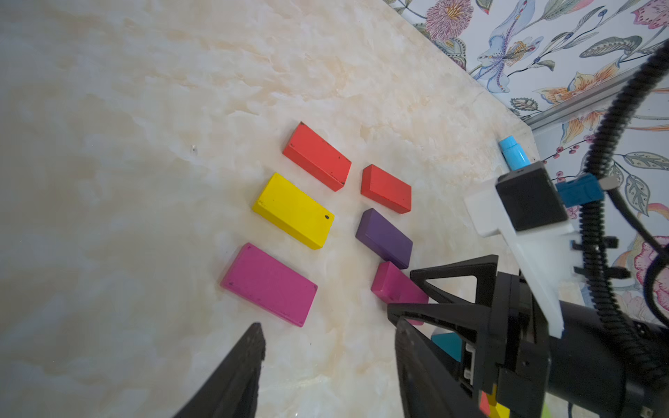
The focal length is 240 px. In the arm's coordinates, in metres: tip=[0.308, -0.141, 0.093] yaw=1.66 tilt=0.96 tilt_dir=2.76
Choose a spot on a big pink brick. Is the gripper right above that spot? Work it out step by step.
Big pink brick: at (269, 284)
Where the gripper would land: (264, 320)
Error right in the picture ≈ -0.004 m
Error up in the picture ≈ 0.021 m
Picture right, in the arm's axes = (cos(yaw), sin(yaw)) = (cos(1.66), sin(1.66)) = (-0.089, 0.996)
Picture up, in the arm's axes = (-sin(yaw), cos(yaw)) = (-0.996, -0.089)
Move = error right × picture right + error up × picture up = -0.004 × (-0.089, 0.996) + 0.021 × (-0.996, -0.089) = (-0.021, -0.006) m
Target = tip + move = (0.308, -0.141) + (-0.021, -0.006) = (0.287, -0.147) m
Distance to move = √((-0.021)² + (-0.006)²) = 0.022 m
Lined up (within 0.02 m)? 0.022 ≥ 0.02, so no
